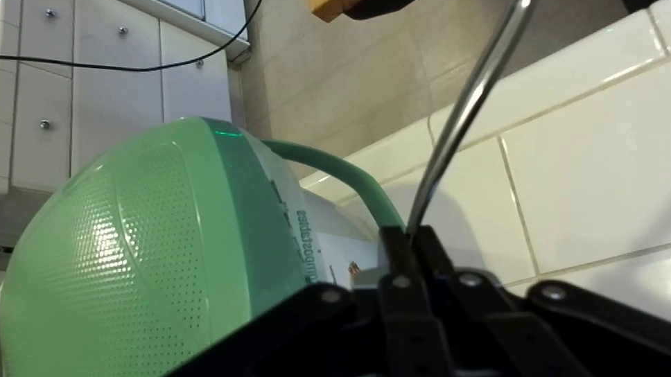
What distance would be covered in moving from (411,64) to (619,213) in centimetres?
138.7

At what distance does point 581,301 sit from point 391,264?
0.155ft

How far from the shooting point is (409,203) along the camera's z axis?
1.340 feet

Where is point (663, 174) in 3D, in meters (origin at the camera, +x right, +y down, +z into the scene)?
(0.188, -0.008, 0.299)

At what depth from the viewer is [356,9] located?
57.8 cm

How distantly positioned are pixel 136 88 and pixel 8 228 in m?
0.599

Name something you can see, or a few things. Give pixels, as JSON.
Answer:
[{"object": "silver spoon", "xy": [474, 93]}, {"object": "green carrying handle", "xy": [350, 170]}]

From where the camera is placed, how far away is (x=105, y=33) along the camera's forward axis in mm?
1708

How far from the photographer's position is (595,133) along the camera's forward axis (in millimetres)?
327

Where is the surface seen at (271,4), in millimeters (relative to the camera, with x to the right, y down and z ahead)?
(-277, -792, 2194)

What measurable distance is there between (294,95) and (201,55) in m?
0.420

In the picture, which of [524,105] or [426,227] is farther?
[524,105]

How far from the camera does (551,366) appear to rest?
0.295 ft

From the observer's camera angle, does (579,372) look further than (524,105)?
No

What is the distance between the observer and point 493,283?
0.129 meters

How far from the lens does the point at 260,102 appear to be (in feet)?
7.013

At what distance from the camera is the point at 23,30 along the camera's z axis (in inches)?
58.54

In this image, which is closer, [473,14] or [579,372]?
[579,372]
